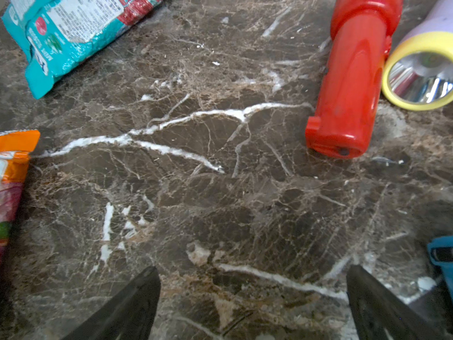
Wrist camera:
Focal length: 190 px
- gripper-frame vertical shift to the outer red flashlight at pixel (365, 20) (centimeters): up 11
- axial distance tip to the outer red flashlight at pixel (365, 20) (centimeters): 9
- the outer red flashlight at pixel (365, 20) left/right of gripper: right
